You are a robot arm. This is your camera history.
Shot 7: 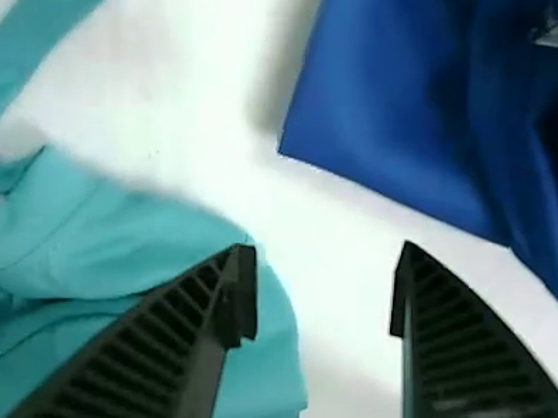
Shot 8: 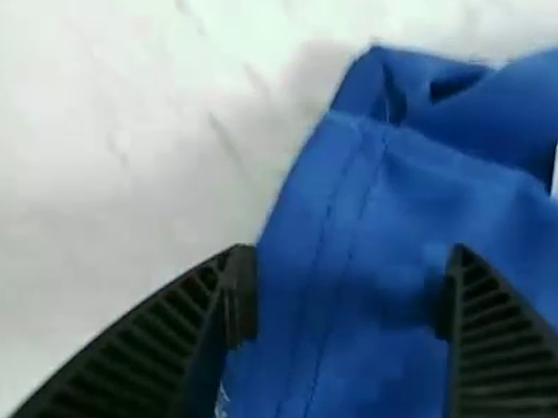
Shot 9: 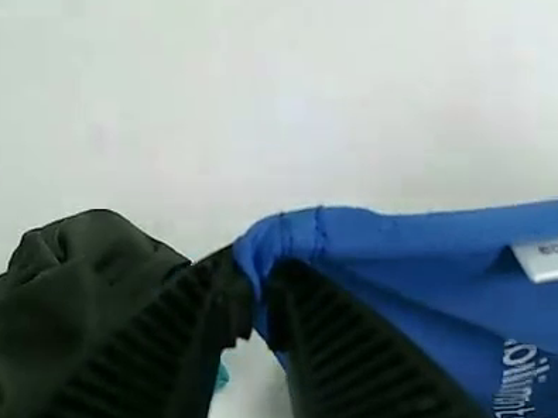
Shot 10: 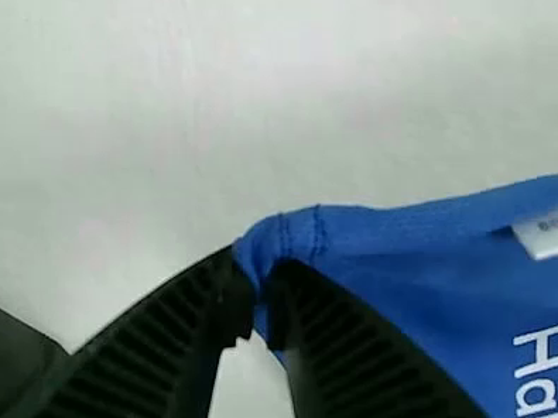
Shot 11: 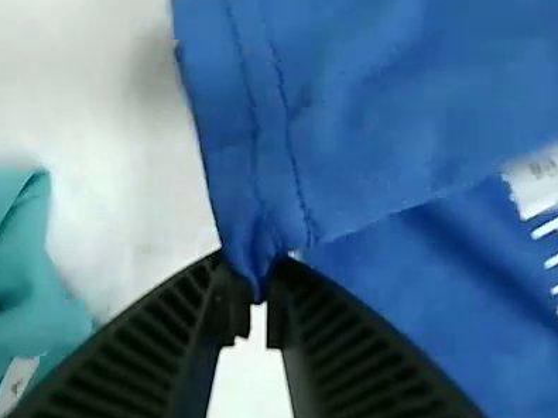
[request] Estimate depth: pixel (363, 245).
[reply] about 184 millimeters
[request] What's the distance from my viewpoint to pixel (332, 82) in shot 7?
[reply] about 176 millimeters
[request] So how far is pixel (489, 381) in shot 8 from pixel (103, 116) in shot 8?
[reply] about 141 millimeters
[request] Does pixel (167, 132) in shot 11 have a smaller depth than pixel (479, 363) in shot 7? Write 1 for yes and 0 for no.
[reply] 0
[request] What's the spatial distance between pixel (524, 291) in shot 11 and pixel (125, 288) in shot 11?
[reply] about 124 millimeters
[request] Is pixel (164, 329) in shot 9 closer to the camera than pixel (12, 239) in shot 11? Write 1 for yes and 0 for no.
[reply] 1
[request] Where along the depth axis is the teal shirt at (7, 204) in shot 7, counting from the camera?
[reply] about 186 millimeters
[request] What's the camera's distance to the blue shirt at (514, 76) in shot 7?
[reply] about 168 millimeters
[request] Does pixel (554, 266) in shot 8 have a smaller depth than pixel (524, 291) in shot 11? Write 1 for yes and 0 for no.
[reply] 1
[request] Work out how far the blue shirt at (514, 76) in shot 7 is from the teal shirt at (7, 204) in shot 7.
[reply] about 146 millimeters
